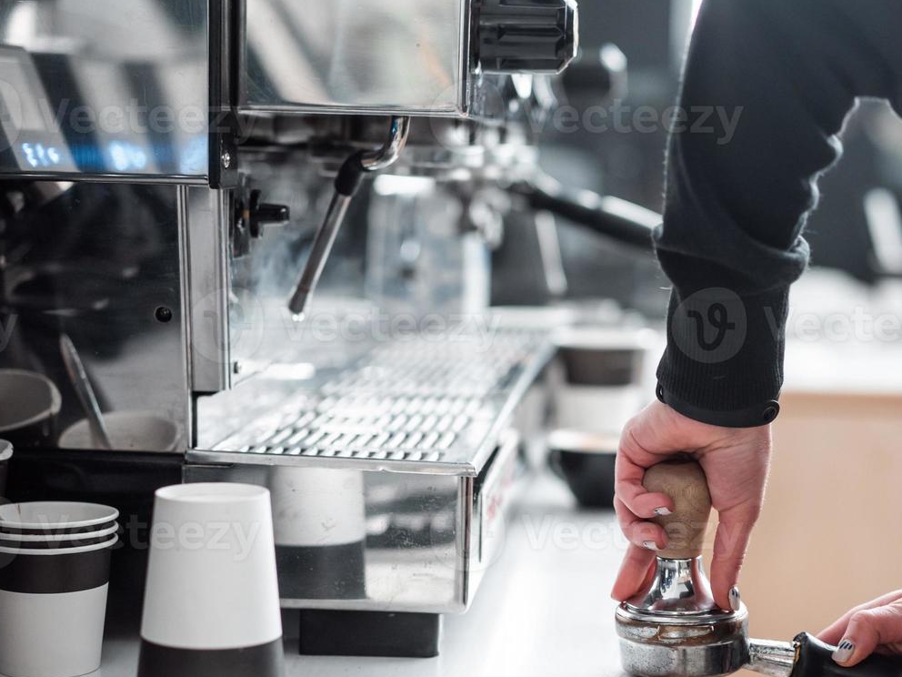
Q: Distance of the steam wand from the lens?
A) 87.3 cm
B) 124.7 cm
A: B
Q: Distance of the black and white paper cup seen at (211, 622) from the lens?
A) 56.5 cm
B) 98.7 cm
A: B
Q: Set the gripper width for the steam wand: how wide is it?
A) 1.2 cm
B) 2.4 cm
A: A
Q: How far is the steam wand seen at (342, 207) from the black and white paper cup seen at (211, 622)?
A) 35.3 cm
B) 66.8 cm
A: A
